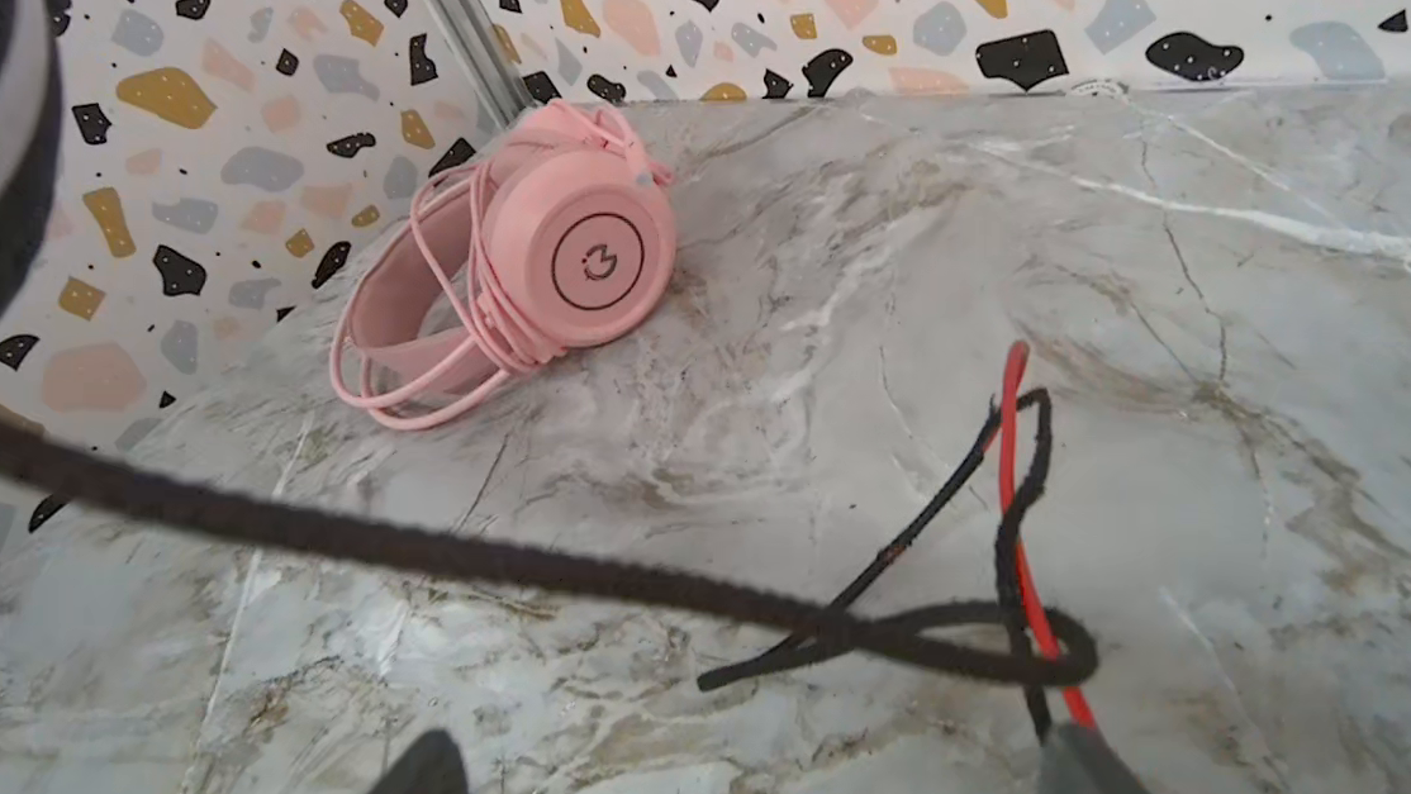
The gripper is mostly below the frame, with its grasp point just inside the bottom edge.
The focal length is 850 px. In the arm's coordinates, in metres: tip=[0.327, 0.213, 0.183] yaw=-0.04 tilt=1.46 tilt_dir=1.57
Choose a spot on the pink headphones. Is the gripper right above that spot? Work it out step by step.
Pink headphones: pixel (557, 231)
Where the gripper would land: below the image
Gap right in the image ≈ -0.129 m
Gap up in the image ≈ 0.320 m
Image right, in the arm's axes = (cos(yaw), sin(yaw)) = (cos(-0.04), sin(-0.04)) = (0.999, -0.040)
Image up, in the arm's axes = (-sin(yaw), cos(yaw)) = (0.040, 0.999)
Move = gap right * image right + gap up * image up = -0.129 * (0.999, -0.040) + 0.320 * (0.040, 0.999) = (-0.116, 0.325) m
Target = tip + move = (0.327, 0.213) + (-0.116, 0.325) = (0.211, 0.538) m
Distance to move = sqrt((-0.116)^2 + 0.325^2) = 0.345 m
Lined up (within 0.02 m)? 0.345 >= 0.02, so no
